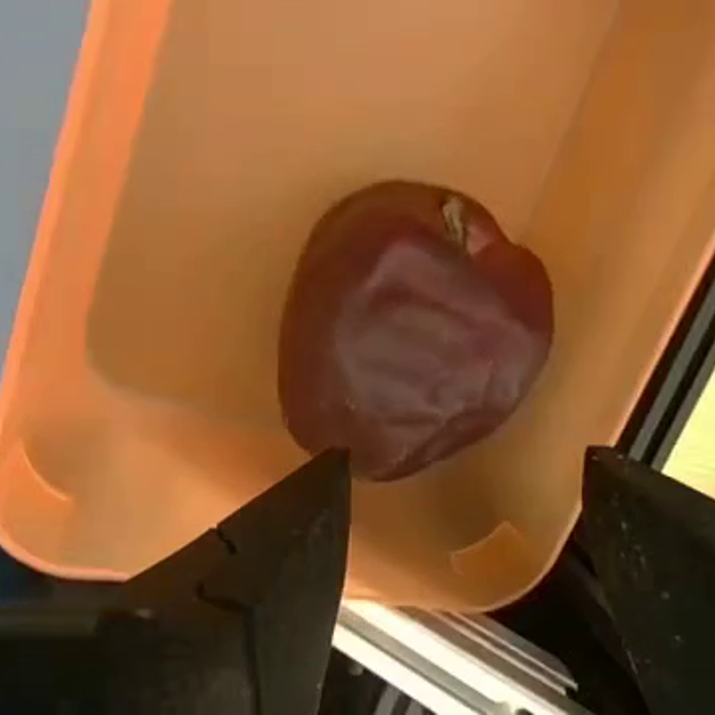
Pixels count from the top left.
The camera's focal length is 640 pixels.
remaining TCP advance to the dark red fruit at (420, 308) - 4cm
